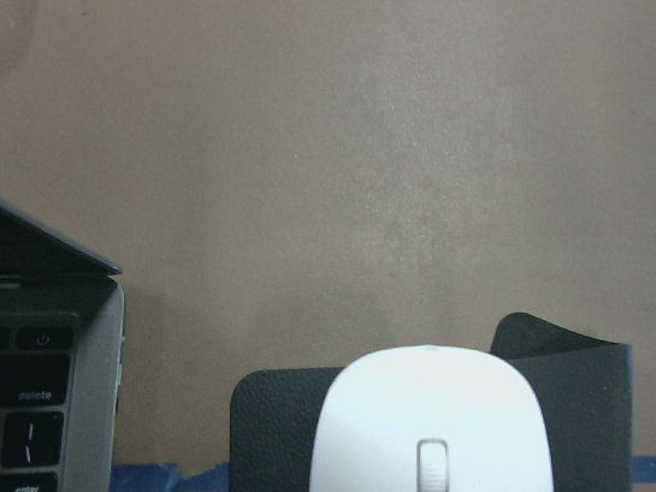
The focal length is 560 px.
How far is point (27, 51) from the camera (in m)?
0.227
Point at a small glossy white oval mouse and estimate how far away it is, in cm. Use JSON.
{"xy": [431, 484], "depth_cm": 12.7}
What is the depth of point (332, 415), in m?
0.132
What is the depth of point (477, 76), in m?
0.261
